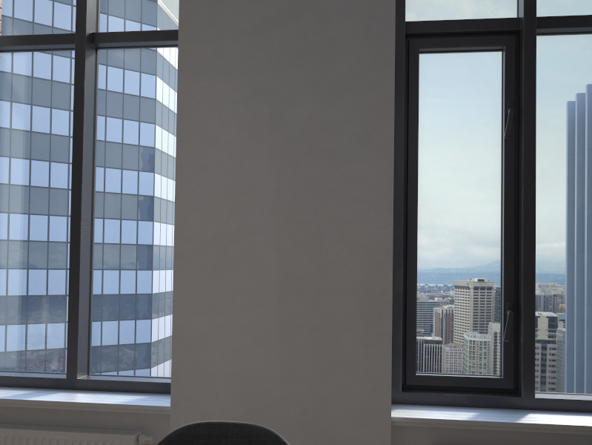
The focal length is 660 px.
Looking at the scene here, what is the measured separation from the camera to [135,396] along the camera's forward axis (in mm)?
3260

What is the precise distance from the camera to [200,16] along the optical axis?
309 cm

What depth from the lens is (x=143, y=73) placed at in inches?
142

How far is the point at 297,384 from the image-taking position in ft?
9.55

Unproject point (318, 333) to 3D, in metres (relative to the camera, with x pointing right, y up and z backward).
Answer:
(0.10, -0.49, -2.91)

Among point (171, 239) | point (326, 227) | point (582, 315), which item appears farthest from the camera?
point (171, 239)

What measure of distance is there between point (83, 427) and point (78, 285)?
2.37 ft

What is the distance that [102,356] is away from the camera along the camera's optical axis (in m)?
3.52

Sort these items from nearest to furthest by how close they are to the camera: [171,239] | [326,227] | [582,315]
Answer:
[326,227], [582,315], [171,239]

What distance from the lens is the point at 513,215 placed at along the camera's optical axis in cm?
325

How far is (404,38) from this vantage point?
330 cm

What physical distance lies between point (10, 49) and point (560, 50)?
2941 mm

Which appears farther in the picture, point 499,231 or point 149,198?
point 149,198

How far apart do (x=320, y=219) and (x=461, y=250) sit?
2.72 feet

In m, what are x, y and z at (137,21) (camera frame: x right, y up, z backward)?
(-0.87, 1.10, -3.62)

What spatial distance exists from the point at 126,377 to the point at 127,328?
0.85ft

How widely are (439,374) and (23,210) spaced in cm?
241

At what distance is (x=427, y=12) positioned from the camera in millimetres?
3417

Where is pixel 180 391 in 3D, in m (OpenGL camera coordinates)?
(-0.53, -0.77, -2.98)

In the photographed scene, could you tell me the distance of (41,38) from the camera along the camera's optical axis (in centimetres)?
362

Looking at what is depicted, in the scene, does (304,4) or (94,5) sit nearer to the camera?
(304,4)

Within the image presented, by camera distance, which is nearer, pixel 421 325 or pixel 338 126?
pixel 338 126

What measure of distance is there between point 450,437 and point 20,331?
234 centimetres
